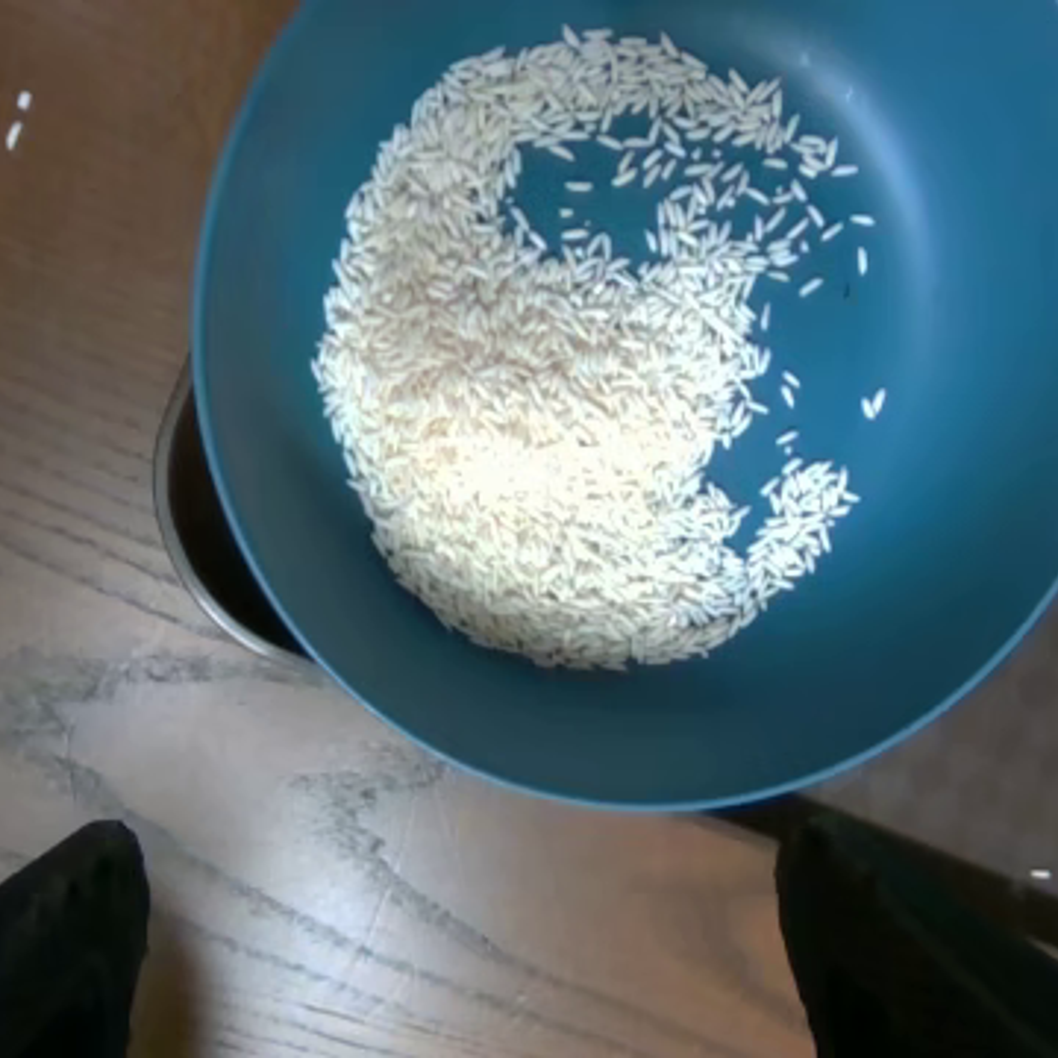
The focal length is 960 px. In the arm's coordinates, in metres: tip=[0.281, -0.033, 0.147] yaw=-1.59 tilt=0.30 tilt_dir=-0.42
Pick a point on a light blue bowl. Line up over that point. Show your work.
Light blue bowl: at (991, 324)
Spot straight below the gripper: (395, 562)
Offset right in the picture ~ 0.142 m
Offset up in the picture ~ 0.059 m
Picture right, in the arm's axes = (cos(yaw), sin(yaw)) = (cos(-1.59), sin(-1.59)) = (-0.019, -1.000)
Picture up, in the arm's axes = (-sin(yaw), cos(yaw)) = (1.000, -0.019)
Move = offset right * picture right + offset up * picture up = 0.142 * (-0.019, -1.000) + 0.059 * (1.000, -0.019) = (0.056, -0.143) m
Target = tip + move = (0.281, -0.033) + (0.056, -0.143) = (0.337, -0.176) m
Distance to move = sqrt(0.056**2 + (-0.143)**2) = 0.154 m
Lined up to begin with (within 0.02 m)? 0.154 >= 0.02, so no
